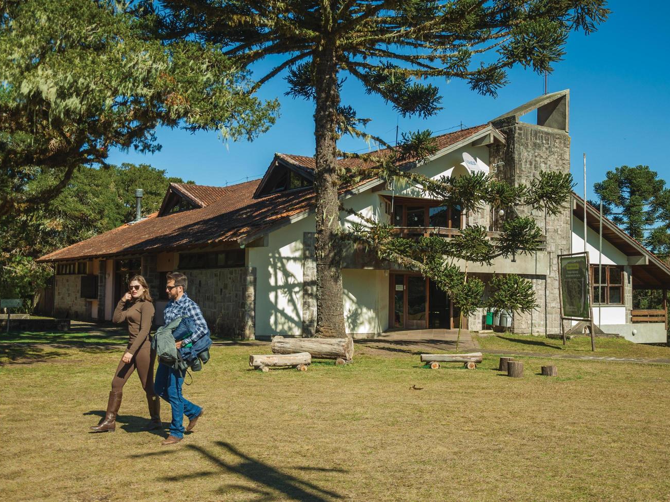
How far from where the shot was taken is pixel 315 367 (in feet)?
46.2

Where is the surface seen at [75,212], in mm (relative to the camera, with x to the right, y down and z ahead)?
(-14644, -2181, 38316)

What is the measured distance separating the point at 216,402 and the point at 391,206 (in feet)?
47.6

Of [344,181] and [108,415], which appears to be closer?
[108,415]

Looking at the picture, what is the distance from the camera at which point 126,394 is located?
10.6m

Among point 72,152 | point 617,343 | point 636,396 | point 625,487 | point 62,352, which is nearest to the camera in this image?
point 625,487

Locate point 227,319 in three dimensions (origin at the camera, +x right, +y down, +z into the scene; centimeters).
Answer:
(-335, 216, 2118)

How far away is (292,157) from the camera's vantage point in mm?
25761

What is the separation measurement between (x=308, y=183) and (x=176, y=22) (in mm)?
8758

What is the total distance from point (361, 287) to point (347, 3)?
10203 millimetres

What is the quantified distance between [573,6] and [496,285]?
6.98 metres

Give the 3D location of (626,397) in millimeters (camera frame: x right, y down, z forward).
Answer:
(4716, 2370, 10876)

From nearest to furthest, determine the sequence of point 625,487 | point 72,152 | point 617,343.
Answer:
1. point 625,487
2. point 72,152
3. point 617,343

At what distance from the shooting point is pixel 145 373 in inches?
301

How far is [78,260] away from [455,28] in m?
23.0

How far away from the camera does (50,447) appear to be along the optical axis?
6.86m

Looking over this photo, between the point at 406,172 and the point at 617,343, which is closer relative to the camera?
the point at 406,172

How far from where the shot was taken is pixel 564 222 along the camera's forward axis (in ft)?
84.5

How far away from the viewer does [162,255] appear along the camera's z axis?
25913 mm

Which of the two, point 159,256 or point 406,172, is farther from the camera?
point 159,256

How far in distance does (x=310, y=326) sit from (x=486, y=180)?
721 centimetres

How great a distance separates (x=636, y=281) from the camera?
30782mm

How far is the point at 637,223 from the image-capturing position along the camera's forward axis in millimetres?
44581
